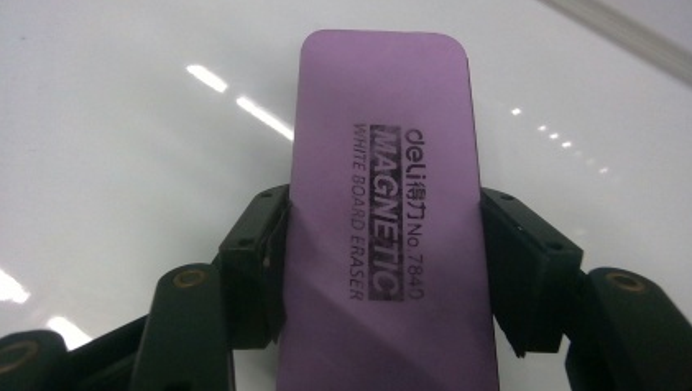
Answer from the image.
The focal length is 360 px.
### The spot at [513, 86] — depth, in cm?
About 14.8 centimetres

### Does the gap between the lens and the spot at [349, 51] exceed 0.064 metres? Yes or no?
Yes

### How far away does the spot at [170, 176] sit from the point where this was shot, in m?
About 0.116 metres

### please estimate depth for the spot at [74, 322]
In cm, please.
About 10.1 centimetres

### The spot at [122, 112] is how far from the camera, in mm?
About 121 millimetres

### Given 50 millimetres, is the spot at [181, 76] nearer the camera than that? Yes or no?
No

